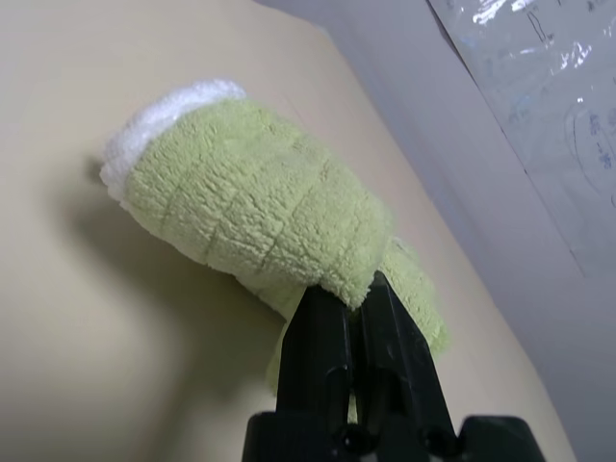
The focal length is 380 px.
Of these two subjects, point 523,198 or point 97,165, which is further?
point 523,198

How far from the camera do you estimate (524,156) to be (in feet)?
2.591

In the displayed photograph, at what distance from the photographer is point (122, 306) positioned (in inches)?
6.05

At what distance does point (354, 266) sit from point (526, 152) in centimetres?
83.9

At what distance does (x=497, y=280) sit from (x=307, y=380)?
0.964 m

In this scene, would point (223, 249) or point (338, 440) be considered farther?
point (223, 249)

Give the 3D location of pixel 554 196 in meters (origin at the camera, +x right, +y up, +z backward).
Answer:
(0.517, 0.084, -0.798)

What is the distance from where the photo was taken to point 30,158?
0.502 ft

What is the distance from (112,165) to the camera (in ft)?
0.311

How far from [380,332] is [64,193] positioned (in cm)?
14.3

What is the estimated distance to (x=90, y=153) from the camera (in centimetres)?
17.9

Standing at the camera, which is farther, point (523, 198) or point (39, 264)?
point (523, 198)

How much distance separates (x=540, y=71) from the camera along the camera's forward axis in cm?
72.3

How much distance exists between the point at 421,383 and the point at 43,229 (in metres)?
0.143

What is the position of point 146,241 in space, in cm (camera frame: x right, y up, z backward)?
(-7.6, -0.2, -17.8)

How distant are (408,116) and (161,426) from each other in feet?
2.725

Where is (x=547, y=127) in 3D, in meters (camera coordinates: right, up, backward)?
(0.474, 0.218, -0.754)

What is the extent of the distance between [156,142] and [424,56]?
835 mm

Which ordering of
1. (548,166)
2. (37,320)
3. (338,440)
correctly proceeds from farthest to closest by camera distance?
(548,166), (37,320), (338,440)

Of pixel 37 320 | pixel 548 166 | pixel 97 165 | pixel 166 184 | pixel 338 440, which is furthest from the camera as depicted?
pixel 548 166

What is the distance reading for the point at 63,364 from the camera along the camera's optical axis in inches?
4.96

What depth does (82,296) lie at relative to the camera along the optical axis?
0.142 m

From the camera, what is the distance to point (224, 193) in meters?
0.091
